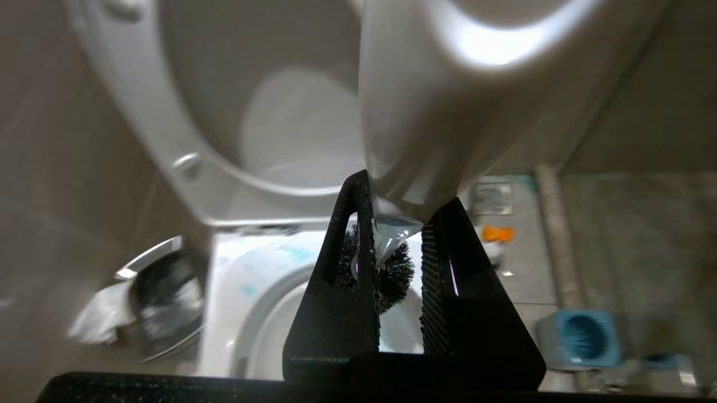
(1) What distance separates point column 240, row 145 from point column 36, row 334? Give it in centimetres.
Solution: Roughly 50.0 cm
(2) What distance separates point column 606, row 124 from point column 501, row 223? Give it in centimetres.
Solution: Roughly 33.6 cm
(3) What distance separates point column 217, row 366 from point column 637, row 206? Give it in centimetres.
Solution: Roughly 101.3 cm
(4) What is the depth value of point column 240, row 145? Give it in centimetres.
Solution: Roughly 42.9 cm
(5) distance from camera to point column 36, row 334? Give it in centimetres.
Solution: Roughly 57.9 cm
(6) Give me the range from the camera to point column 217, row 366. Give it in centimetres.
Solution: Roughly 50.0 cm
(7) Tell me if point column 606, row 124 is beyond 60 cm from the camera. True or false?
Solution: True
